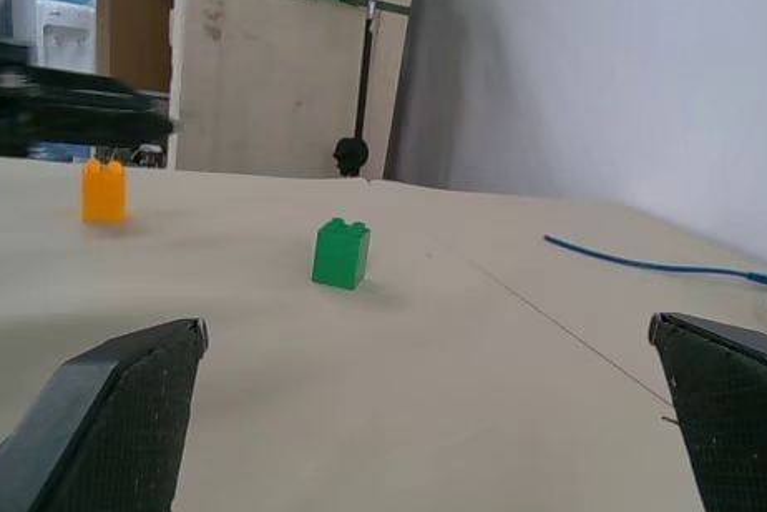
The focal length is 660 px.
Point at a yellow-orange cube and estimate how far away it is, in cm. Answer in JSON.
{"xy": [102, 193], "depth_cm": 50.5}
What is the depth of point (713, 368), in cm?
8.6
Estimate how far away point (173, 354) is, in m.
0.09
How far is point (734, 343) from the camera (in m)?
0.08
